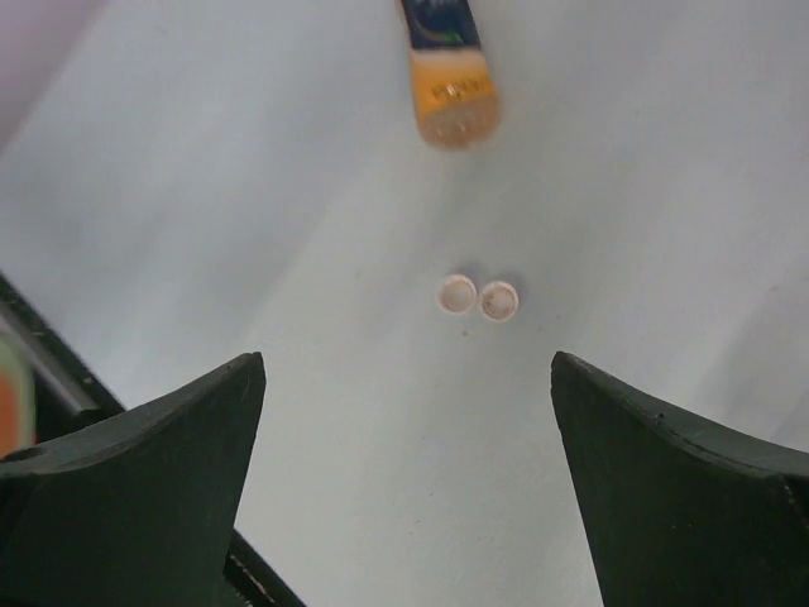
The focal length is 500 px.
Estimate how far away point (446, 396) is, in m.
0.386
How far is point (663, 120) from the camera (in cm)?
37.3
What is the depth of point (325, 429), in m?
0.410
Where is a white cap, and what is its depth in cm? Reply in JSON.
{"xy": [498, 296], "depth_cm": 38.8}
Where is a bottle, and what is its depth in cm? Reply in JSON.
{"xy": [456, 101], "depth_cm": 36.0}
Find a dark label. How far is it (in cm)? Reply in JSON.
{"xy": [443, 24], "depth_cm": 38.0}
